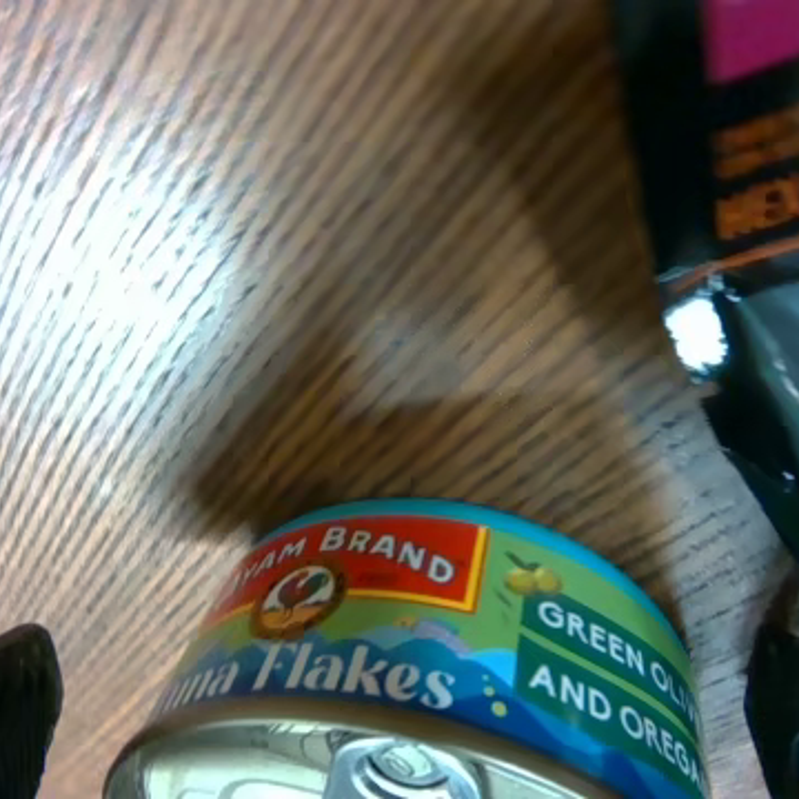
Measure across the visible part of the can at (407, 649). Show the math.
Physical size ~ 6.3 cm
Edges: (187, 649), (684, 649)
Size in pixels = 684 - 187 = 497 px
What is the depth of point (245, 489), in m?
0.101
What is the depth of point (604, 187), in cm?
6.8
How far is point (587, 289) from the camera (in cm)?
7.4
